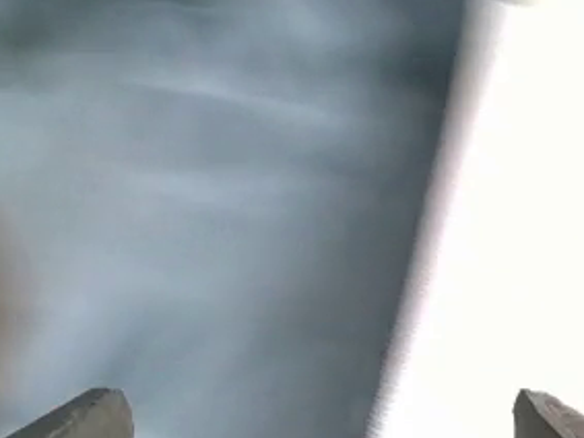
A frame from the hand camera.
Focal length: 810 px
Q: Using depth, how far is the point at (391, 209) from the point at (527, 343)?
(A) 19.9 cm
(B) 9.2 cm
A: B
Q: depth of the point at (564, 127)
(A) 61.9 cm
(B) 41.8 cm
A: B
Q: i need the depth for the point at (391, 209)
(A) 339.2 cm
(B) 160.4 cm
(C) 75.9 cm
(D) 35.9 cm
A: D
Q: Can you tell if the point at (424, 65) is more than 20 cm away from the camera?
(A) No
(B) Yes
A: B
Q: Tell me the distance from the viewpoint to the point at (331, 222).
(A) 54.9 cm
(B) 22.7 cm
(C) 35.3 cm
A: C
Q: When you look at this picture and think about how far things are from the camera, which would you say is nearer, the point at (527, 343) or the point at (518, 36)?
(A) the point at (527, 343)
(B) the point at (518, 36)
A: A
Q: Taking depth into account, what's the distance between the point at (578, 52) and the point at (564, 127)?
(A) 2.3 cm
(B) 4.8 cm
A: B
